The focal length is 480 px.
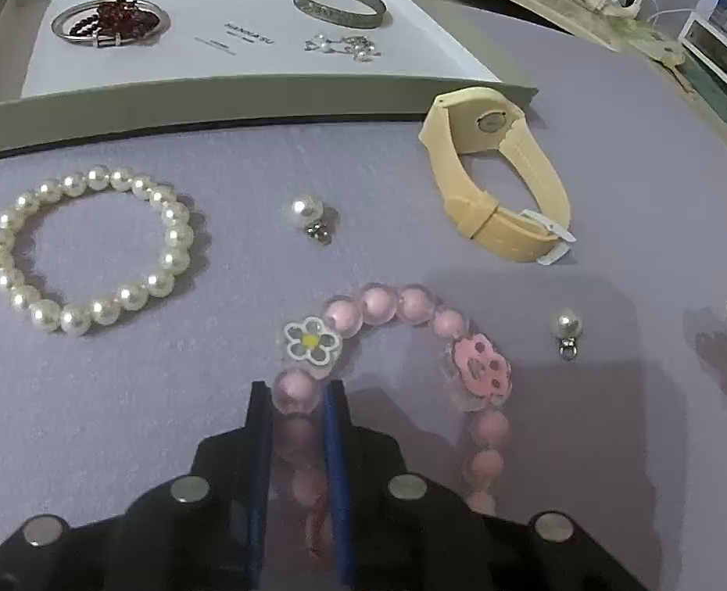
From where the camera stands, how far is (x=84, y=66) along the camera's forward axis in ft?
0.632

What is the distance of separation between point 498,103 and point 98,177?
6.64 inches

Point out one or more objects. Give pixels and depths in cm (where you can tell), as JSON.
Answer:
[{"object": "pearl bracelet", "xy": [93, 259]}, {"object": "pink bead bracelet", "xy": [410, 309]}, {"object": "yellow watch", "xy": [496, 169], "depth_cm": 23.2}]

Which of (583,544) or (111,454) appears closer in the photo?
(583,544)

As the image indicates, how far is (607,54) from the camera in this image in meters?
0.472

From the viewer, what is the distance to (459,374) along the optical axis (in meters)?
0.145

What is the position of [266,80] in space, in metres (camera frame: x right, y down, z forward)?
(-0.037, -0.087, 0.177)

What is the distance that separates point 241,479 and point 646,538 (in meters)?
0.152

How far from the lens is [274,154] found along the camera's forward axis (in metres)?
0.190

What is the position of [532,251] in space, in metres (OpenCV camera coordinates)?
(0.071, -0.018, 0.191)

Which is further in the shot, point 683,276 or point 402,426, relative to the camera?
point 683,276

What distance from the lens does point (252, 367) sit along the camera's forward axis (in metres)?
0.136

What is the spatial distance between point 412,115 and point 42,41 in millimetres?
214

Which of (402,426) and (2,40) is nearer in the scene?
(402,426)

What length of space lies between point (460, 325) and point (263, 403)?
7.3 centimetres

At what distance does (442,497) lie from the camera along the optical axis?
78 mm

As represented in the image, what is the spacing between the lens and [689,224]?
0.282 m

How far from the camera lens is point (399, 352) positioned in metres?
0.153
